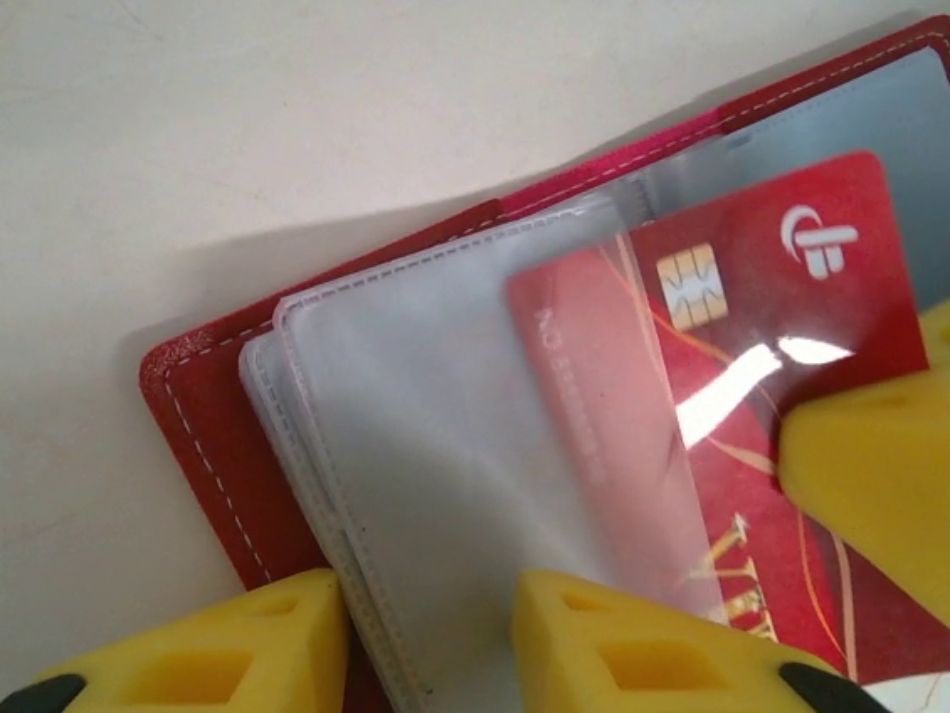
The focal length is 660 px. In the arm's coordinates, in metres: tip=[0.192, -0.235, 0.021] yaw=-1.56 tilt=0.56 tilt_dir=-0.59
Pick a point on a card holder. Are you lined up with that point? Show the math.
Card holder: at (192, 404)
Spot straight below the gripper: (430, 601)
Gap right in the picture ≈ -0.032 m
Gap up in the picture ≈ 0.029 m
Picture right, in the arm's axes = (cos(yaw), sin(yaw)) = (cos(-1.56), sin(-1.56)) = (0.011, -1.000)
Picture up, in the arm's axes = (-sin(yaw), cos(yaw)) = (1.000, 0.011)
Move = gap right × picture right + gap up × picture up = -0.032 × (0.011, -1.000) + 0.029 × (1.000, 0.011) = (0.029, 0.032) m
Goal = tip + move = (0.192, -0.235) + (0.029, 0.032) = (0.221, -0.203) m
Length of the move = √(0.029² + 0.032²) = 0.043 m
Lined up (within 0.02 m)? 0.043 ≥ 0.02, so no
